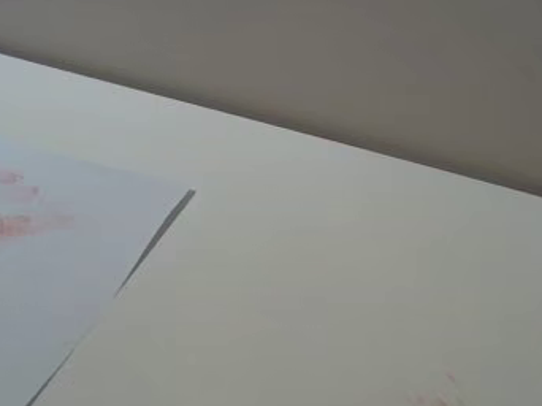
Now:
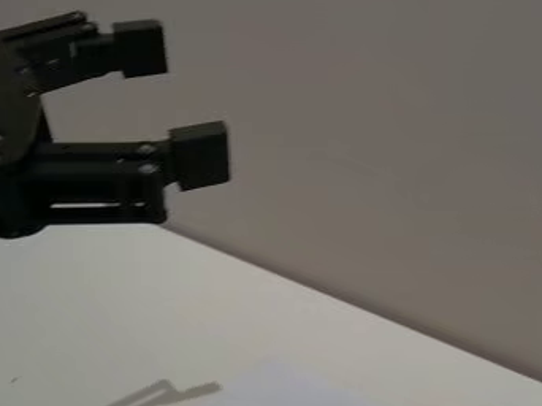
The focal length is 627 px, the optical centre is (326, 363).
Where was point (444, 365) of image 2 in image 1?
[70, 93]
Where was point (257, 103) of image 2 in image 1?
out of view
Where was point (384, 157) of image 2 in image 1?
out of view
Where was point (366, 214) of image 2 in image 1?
out of view
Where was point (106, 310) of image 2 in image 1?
out of view
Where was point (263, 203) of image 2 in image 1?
out of view
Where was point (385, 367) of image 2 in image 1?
out of view
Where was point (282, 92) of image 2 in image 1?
out of view
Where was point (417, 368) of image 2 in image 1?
[38, 97]
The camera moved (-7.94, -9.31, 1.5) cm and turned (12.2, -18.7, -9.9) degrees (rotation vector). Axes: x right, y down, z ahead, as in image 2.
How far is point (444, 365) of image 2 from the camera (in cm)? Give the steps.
Match in image 1: (70, 93)
Lens distortion: small
Without the rotation = (70, 93) rotated by (-12.2, 18.7, 9.9) degrees = (328, 234)
Shift in y = 234 - 365 = -131 px
Pixels from centre = 234 - 363 = -129 px
Depth = (focal length * move down - pixels from centre * move ahead) / shift = (627 * (-9.31) - (-129) * 1.5) / (-131) = (-5837.37 - (-193.5)) / (-131) = -5643.87 / (-131) = 43.1 cm
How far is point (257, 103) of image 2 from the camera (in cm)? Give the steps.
Match in image 1: out of view, so can't triangulate
Depth by eye ≈ 43.9 cm
